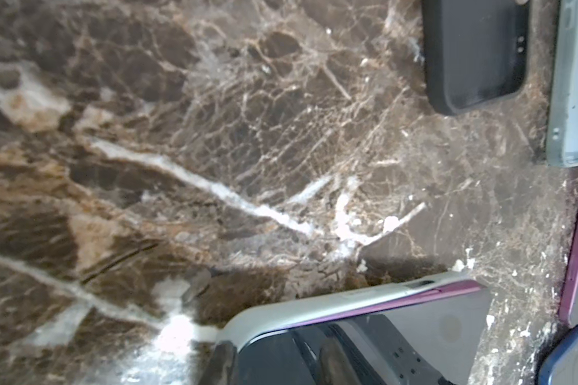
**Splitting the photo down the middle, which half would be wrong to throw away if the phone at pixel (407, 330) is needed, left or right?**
Right

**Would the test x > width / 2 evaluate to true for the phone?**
Yes

